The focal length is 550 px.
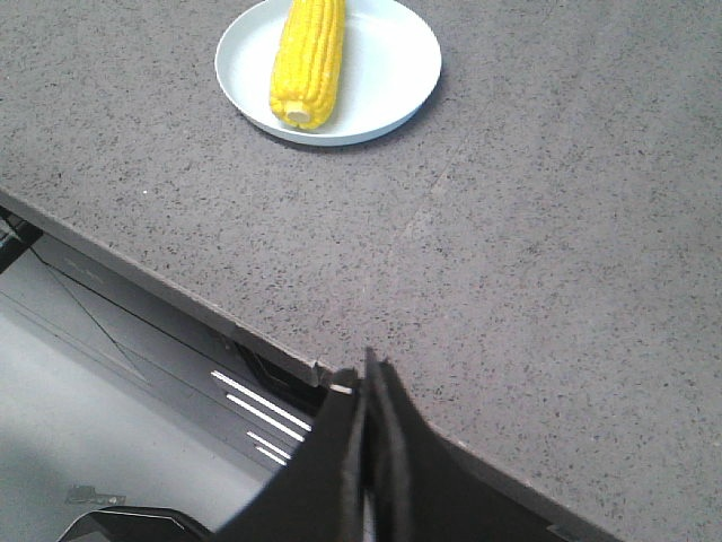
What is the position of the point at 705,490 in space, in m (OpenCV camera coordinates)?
(0.188, 0.125, 0.301)

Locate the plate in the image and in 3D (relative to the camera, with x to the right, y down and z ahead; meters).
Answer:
(389, 79), at (0.027, -0.150, 0.469)

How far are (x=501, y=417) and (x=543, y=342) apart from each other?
0.06 metres

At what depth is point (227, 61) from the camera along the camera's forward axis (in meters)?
0.46

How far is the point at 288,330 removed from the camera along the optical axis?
1.137ft

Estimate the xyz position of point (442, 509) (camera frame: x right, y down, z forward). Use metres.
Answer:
(0.010, 0.030, 0.067)

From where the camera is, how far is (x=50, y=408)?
1.21m

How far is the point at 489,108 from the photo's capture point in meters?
0.46

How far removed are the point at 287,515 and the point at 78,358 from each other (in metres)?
1.37

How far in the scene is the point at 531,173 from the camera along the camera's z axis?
421mm

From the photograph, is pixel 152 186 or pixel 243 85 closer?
pixel 152 186

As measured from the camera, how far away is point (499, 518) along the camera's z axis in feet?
0.21

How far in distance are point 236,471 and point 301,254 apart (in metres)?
0.92

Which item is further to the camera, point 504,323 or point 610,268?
point 610,268

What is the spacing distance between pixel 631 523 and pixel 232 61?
428mm

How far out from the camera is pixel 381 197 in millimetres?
406

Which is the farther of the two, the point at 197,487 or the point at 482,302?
the point at 197,487

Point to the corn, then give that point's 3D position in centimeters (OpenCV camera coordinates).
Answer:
(308, 60), at (-3.6, -14.6, 41.3)

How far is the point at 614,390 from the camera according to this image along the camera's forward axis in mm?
331
